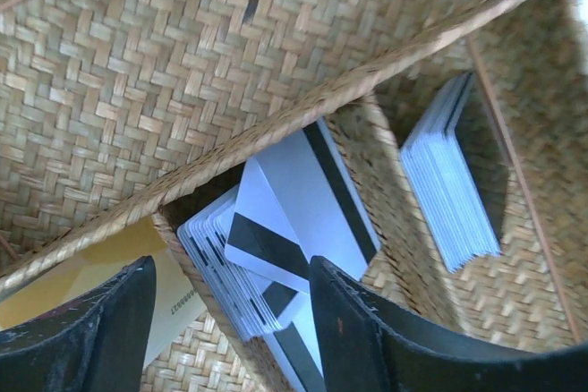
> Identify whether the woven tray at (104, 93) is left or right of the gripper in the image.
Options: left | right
left
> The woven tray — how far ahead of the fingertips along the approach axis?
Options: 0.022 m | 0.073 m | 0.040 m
0.073 m
